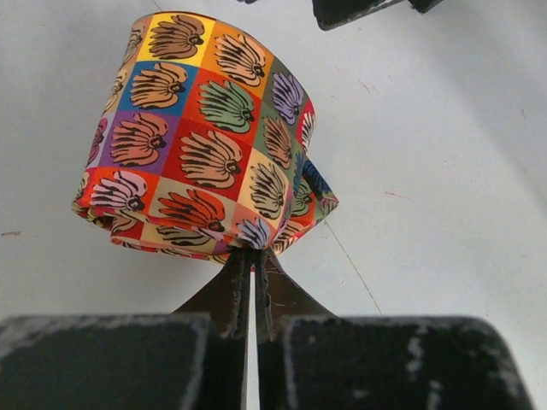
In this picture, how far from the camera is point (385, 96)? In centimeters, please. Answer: 21.2
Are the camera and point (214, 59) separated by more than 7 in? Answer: no
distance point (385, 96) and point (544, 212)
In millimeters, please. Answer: 115
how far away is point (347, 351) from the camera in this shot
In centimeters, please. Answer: 3.2
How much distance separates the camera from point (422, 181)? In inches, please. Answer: 8.0
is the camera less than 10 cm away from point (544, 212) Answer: no
